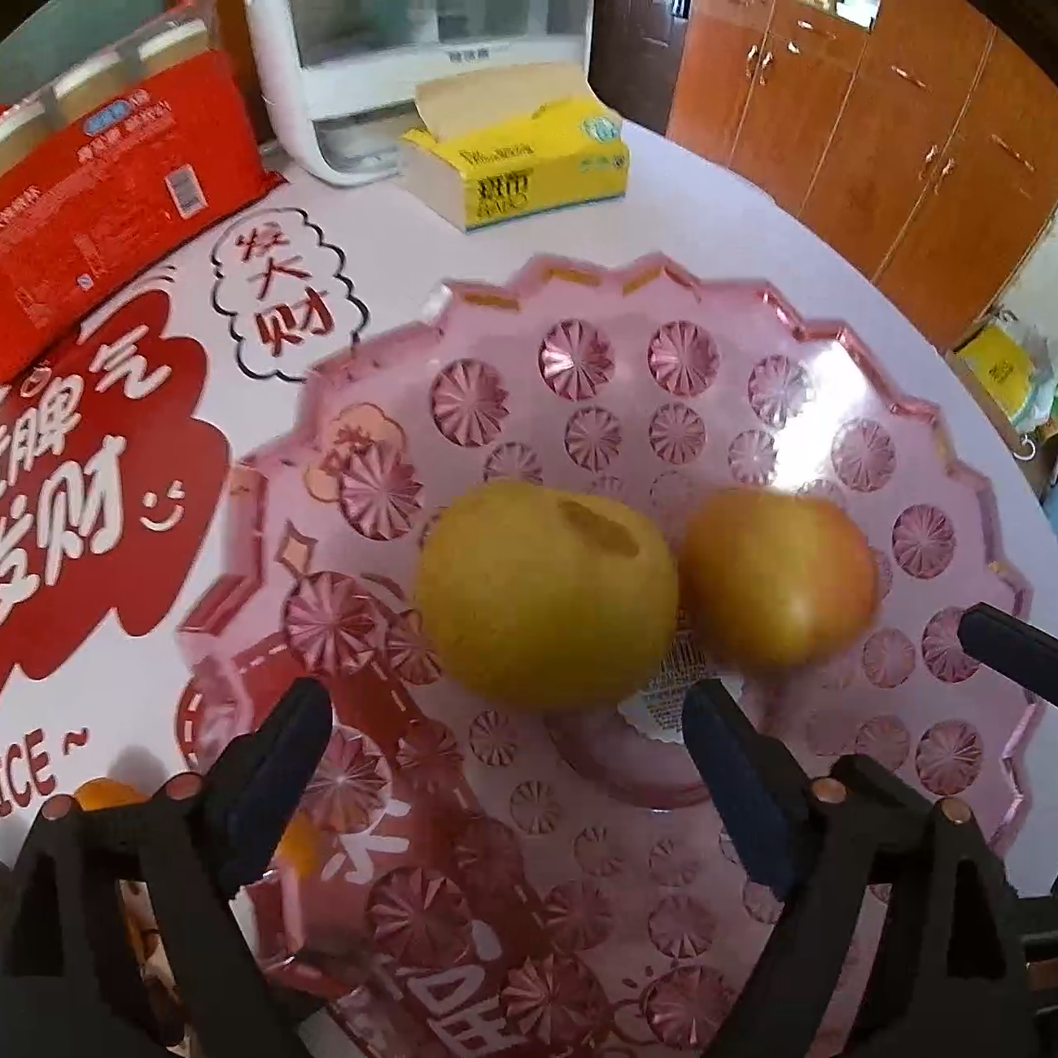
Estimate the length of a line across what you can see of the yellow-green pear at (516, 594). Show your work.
True size: about 6.9 cm
Endpoints: (415, 575), (676, 624)
Size in pixels = sqrt((676 - 415)^2 + (624 - 575)^2) = 266 px
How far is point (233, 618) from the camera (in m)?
0.109
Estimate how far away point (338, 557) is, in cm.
13.6
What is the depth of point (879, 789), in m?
0.073
